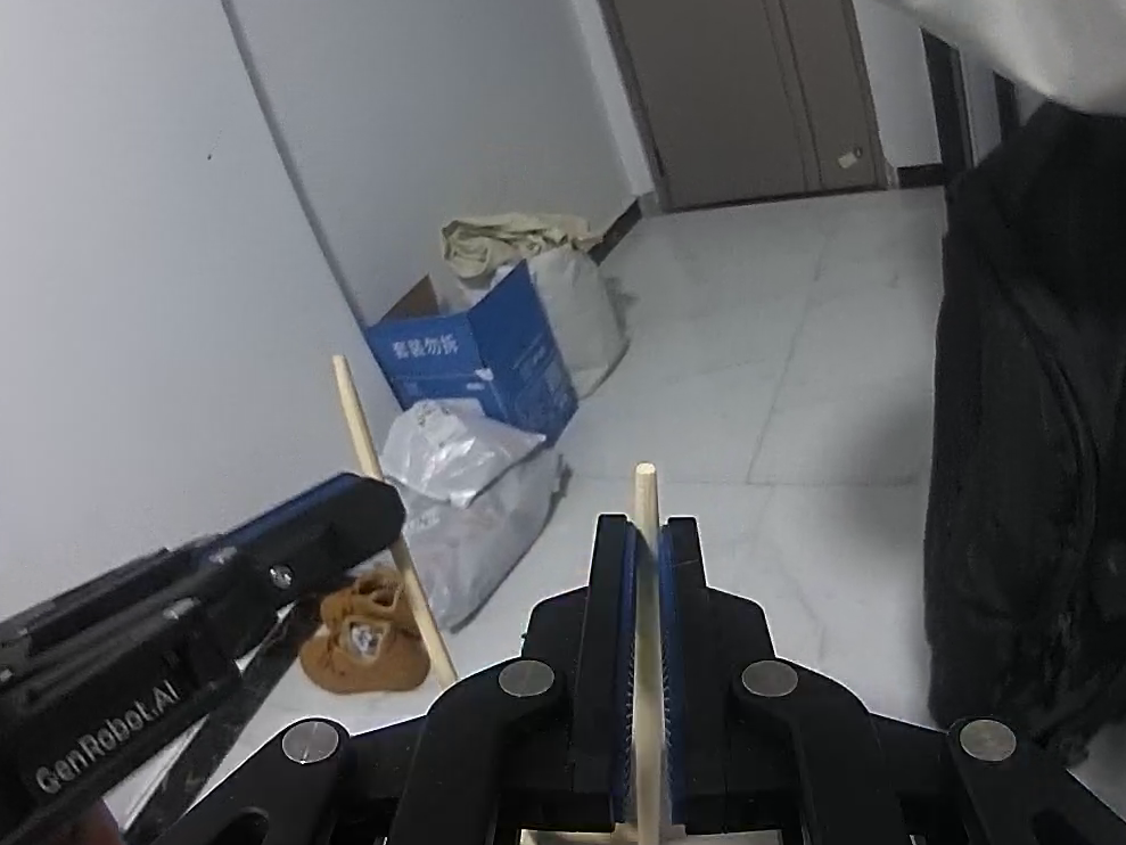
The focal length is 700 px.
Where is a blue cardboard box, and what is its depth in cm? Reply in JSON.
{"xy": [492, 354], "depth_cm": 132.8}
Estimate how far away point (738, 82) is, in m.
2.246
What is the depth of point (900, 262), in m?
1.773
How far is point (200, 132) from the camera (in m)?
1.012
